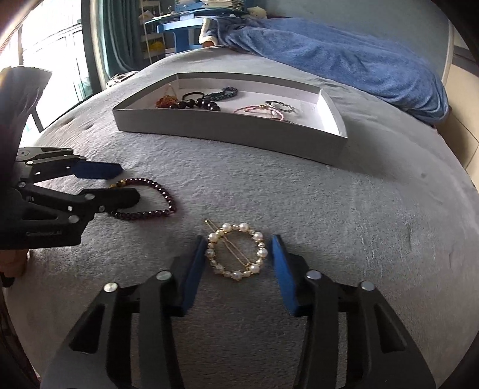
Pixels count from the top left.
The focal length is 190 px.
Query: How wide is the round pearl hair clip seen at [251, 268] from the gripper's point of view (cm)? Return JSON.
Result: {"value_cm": 3.8}
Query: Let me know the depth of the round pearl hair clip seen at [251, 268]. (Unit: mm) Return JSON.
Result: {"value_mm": 105}
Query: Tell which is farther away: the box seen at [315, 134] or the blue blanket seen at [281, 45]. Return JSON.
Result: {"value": "blue blanket"}
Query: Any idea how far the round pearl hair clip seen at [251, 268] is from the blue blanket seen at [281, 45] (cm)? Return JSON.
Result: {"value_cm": 100.3}
